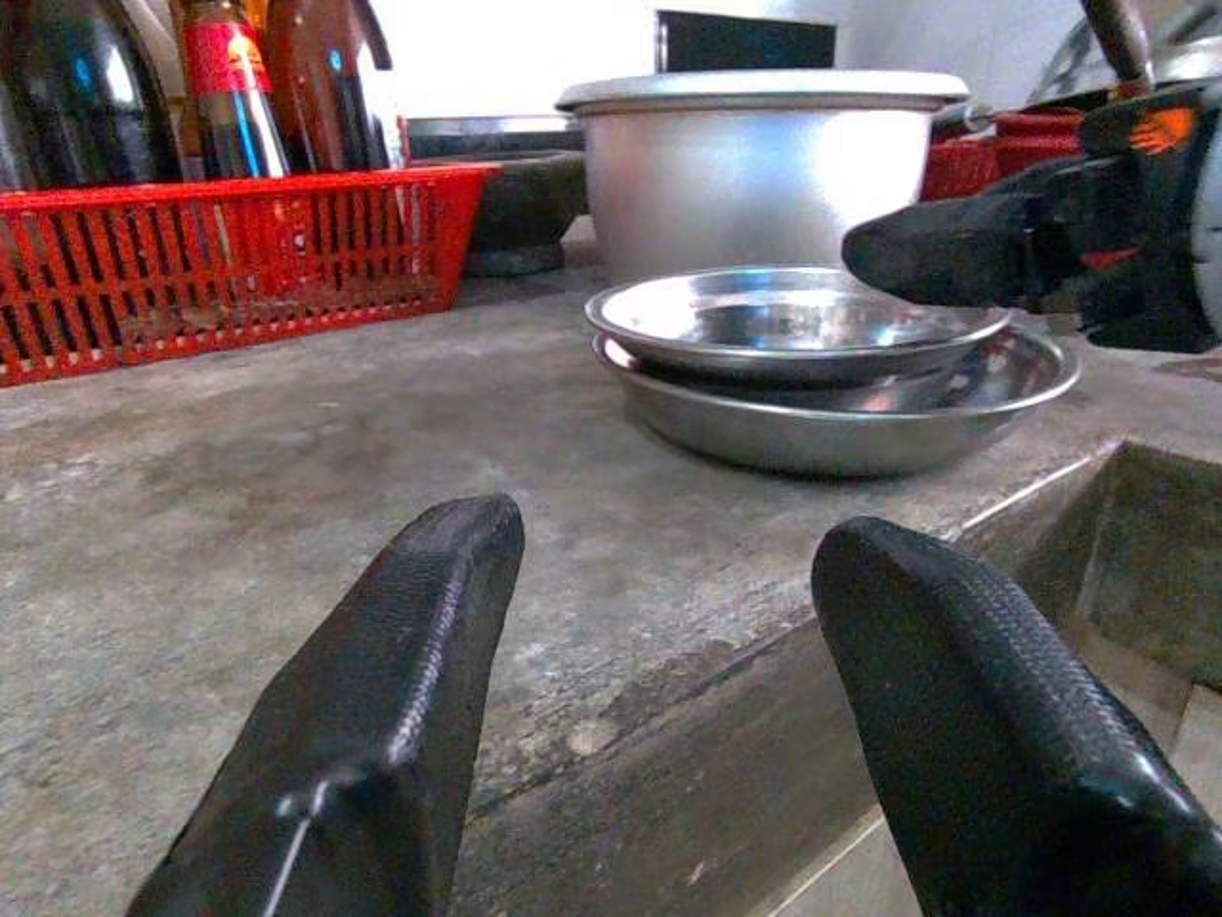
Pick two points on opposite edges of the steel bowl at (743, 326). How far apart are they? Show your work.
True size ≈ 13.2 cm
Edges: (594, 326), (1005, 326)
Size in the image = 1005 - 594 = 411 px
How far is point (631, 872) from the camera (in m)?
0.165
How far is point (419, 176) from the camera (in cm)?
42.2
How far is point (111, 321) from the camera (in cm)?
37.3
